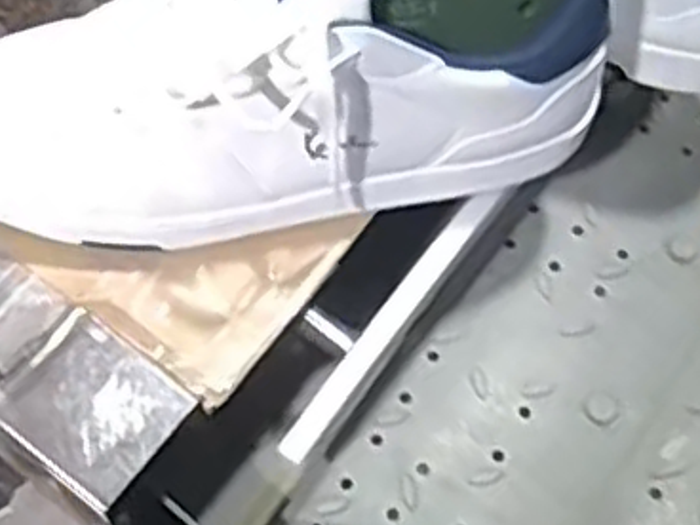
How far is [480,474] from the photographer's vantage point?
519 mm

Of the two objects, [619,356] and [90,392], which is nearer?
[90,392]

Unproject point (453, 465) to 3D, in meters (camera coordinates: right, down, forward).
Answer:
(0.048, 0.093, 0.521)

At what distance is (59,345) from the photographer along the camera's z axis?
0.463 meters

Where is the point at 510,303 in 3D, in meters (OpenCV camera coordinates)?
(0.080, 0.020, 0.557)

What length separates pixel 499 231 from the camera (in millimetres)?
574

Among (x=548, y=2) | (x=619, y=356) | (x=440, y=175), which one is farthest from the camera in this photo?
(x=619, y=356)

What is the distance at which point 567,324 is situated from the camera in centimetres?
55.1

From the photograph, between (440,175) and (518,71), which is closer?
(518,71)

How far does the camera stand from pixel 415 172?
479 mm

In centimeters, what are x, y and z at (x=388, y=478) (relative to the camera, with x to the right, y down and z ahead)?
(1.8, 9.9, 51.9)

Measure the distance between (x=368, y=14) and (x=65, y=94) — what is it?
0.141m

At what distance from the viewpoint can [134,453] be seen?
0.439 m

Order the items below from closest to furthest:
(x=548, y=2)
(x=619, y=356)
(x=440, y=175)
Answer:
1. (x=548, y=2)
2. (x=440, y=175)
3. (x=619, y=356)

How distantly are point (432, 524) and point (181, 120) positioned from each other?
21.6cm

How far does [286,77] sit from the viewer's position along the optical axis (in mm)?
423

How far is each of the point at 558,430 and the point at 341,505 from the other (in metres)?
0.107

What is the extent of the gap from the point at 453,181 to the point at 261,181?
0.089 m

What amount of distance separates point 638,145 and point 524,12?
0.188 metres

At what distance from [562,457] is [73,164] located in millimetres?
260

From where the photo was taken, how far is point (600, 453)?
521mm

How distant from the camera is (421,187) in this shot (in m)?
0.491

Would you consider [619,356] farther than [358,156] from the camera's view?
Yes
